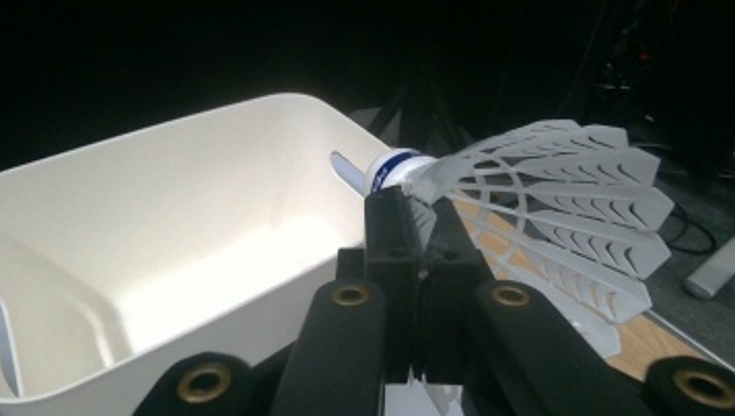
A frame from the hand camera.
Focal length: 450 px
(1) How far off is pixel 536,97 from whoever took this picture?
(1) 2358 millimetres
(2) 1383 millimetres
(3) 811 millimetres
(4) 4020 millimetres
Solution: (2)
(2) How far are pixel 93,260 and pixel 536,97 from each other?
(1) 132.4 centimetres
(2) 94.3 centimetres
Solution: (1)
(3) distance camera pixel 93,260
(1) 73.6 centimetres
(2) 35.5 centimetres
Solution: (2)
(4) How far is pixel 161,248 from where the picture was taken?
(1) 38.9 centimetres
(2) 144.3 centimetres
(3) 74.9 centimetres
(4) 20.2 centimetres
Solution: (1)
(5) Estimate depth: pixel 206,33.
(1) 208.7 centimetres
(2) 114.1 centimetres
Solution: (2)
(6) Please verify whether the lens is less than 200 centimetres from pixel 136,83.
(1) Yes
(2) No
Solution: (1)
